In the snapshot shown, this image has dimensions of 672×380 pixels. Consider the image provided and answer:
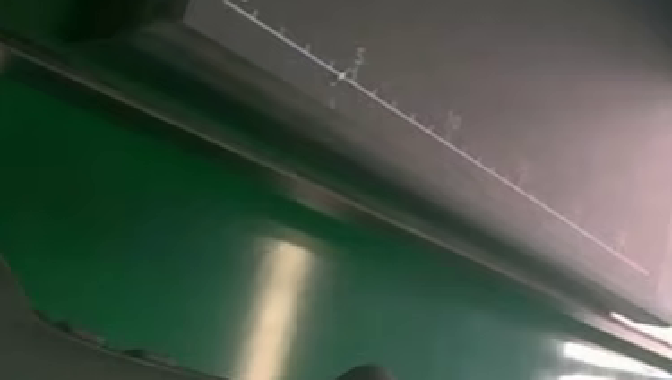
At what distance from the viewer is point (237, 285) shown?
0.32m

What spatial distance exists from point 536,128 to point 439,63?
6.8 cm

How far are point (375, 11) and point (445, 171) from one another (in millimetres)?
64

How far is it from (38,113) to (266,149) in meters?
0.07

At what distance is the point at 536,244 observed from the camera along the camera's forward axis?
0.33 meters

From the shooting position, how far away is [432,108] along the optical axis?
0.28 metres

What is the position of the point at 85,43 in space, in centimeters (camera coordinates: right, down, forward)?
(-6.6, -3.9, 22.7)

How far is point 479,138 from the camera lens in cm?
29.7

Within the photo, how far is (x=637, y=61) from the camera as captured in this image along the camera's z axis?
38.1 centimetres

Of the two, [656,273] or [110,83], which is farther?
[656,273]

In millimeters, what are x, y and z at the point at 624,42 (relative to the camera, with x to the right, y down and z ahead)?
(144, -75, 372)

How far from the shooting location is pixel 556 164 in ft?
1.10

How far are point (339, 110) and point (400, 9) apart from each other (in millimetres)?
44

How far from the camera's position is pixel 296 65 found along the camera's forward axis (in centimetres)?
23.8

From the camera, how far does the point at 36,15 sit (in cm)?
22.5

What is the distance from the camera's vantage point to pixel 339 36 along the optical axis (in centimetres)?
24.9

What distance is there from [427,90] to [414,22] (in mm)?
24

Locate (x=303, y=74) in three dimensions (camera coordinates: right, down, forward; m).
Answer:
(-0.008, -0.034, 0.240)

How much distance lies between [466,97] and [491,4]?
0.04 metres
